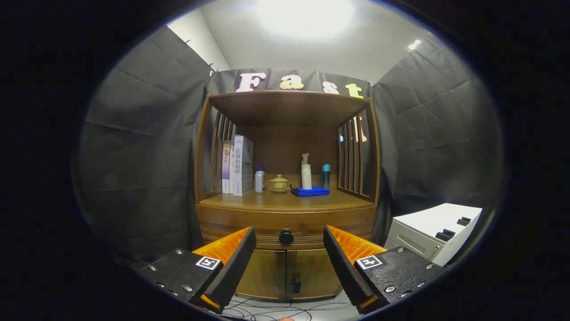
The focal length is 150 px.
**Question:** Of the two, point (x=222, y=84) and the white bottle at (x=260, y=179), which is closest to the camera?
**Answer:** the white bottle at (x=260, y=179)

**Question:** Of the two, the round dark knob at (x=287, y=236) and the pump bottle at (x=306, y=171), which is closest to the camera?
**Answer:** the round dark knob

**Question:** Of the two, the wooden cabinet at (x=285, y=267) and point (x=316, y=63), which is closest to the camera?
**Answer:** the wooden cabinet at (x=285, y=267)

